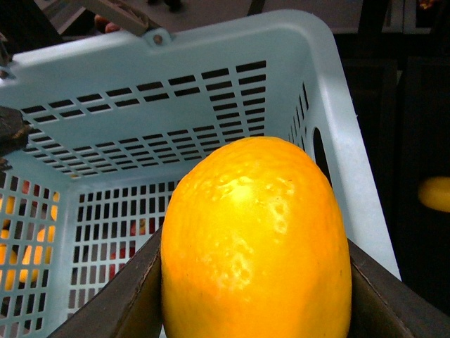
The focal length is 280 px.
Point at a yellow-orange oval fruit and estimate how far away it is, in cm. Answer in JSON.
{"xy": [255, 257], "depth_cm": 6.2}
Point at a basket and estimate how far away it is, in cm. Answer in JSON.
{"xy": [125, 110], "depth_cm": 26.7}
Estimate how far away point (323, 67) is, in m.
0.18
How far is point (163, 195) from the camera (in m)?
0.38
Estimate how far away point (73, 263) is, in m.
0.37
